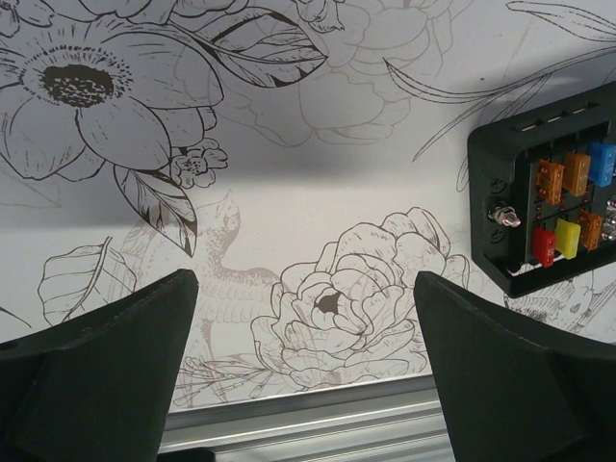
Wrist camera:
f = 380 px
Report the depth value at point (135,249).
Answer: 6.8 inches
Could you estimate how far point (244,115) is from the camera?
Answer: 6.1 inches
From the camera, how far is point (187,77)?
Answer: 5.6 inches
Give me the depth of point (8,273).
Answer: 6.5 inches
